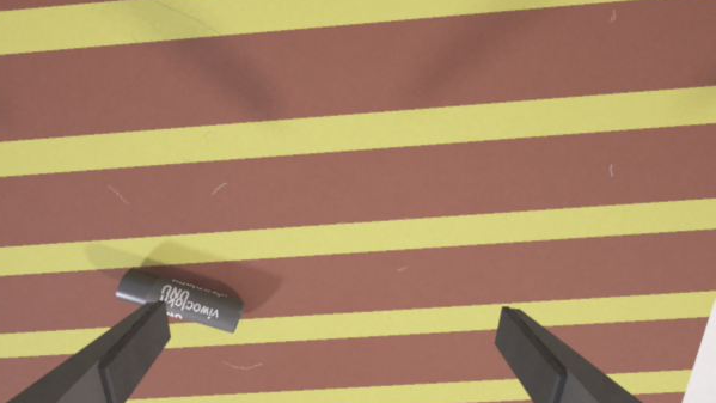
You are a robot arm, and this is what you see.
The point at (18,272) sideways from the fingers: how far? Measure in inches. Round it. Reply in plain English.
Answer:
With respect to the gripper tips, the lateral displacement of the point at (18,272) is 6 inches to the left.
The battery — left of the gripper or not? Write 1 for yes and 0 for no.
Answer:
1
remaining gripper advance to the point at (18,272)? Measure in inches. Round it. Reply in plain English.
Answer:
Along where the gripper points, the separation between its tips and the point at (18,272) is 2 inches.
